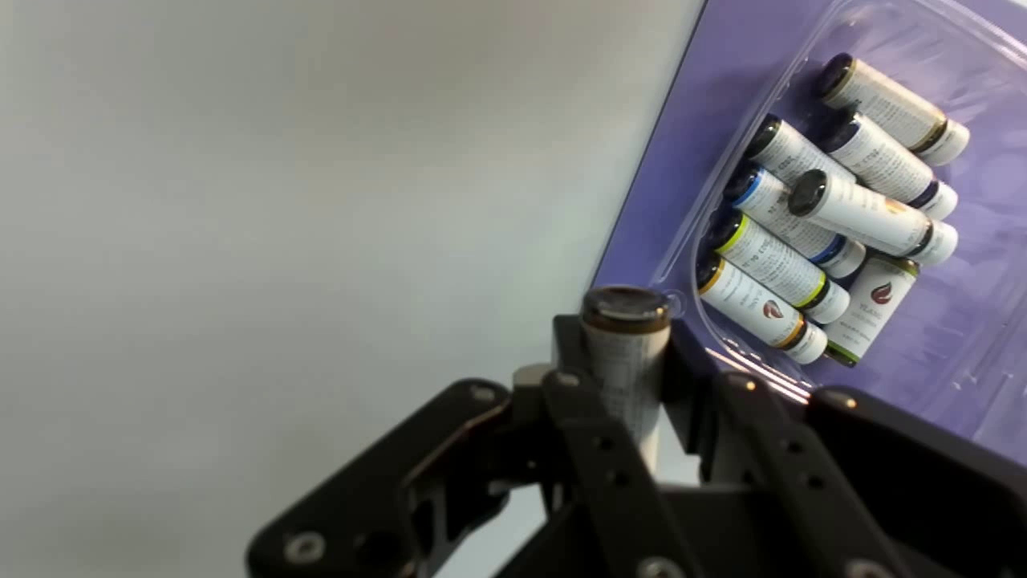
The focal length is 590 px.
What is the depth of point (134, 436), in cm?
32.6
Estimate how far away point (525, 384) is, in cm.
13.2
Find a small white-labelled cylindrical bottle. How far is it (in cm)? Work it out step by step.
Position in the image: (882, 283)
Endpoints: (852, 296), (887, 320)
Span in the image = sqrt((887 - 852)^2 + (320 - 296)^2) = 42 px
True span: about 2.1 cm
Depth = focal length * true span / span in the image = 590 * 2.1 / 42 = 29.5 cm
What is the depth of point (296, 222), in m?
0.310
